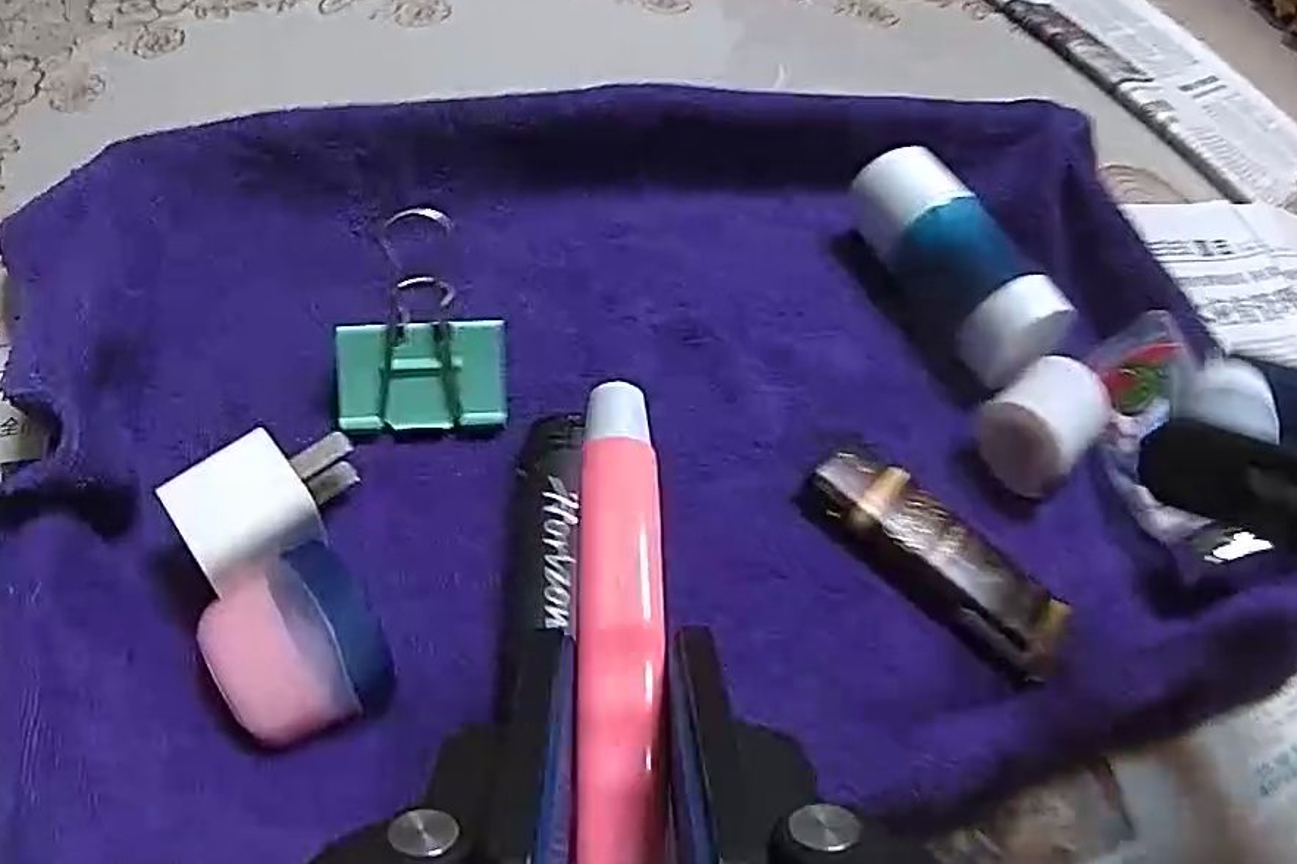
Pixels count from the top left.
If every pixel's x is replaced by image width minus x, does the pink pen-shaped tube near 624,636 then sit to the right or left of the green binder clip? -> left
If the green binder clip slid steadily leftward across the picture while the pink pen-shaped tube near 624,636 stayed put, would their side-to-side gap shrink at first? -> no
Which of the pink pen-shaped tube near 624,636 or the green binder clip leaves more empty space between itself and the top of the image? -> the pink pen-shaped tube
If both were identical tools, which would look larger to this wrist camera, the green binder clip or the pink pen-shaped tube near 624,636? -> the pink pen-shaped tube
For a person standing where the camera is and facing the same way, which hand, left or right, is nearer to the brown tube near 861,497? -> right
